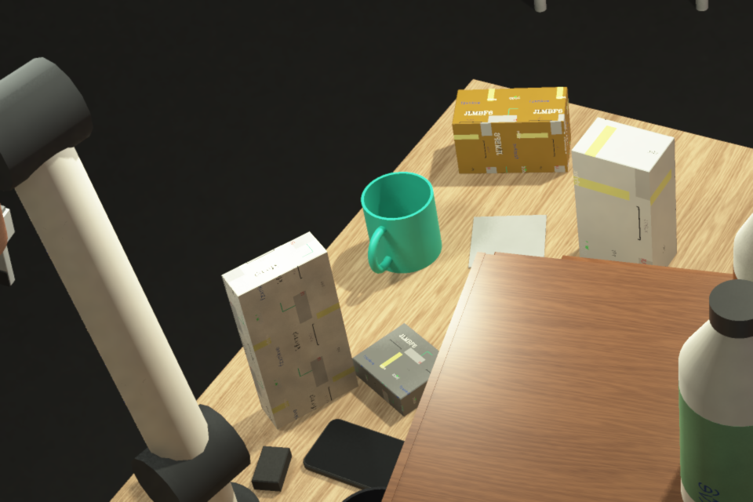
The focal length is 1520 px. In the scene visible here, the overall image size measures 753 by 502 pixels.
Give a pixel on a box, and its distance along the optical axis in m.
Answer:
(398,367), 1.621 m

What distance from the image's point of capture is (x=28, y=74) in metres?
1.217

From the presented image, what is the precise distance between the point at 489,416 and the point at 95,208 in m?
0.464

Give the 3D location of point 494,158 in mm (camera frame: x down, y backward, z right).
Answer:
(-114, -1857, 145)

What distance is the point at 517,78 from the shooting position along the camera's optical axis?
3458mm

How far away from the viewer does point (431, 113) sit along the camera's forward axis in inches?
134.32

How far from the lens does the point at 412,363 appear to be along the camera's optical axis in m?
1.622

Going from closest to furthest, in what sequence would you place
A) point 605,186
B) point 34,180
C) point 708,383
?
point 708,383
point 34,180
point 605,186

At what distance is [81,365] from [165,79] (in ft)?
3.062

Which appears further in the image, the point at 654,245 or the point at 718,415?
the point at 654,245

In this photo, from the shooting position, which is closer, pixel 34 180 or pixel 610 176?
pixel 34 180

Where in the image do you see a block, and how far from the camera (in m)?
(271, 468), 1.561 m

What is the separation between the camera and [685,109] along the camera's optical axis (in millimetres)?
3289

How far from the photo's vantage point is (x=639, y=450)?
91.3cm

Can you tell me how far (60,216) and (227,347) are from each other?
1.730 metres

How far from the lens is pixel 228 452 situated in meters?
1.421

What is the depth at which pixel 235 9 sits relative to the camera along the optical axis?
3.845 m

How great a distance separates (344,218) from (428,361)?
1.588 m

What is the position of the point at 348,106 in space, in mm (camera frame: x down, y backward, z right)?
(-332, -3477, -64)
